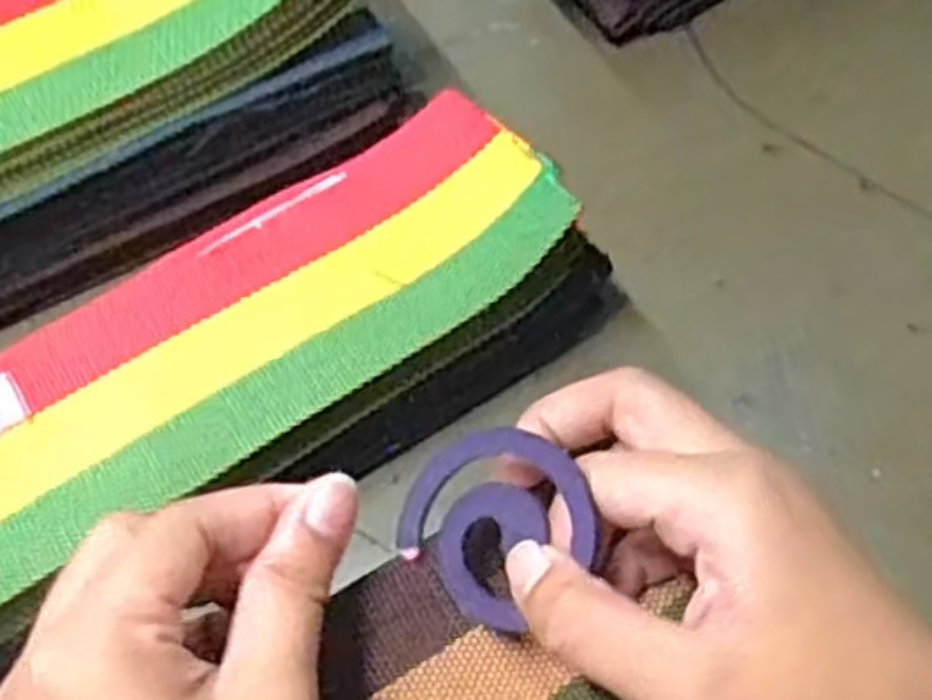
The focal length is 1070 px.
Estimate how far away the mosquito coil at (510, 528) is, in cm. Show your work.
Edge pixels: (457, 439), (591, 573)
Actual span ≈ 4.7 cm
Span in the image = √((591 - 457)² + (573 - 439)²) = 190 px
Depth = focal length · actual span / span in the image = 1070 · 4.7 / 190 = 26.5 cm
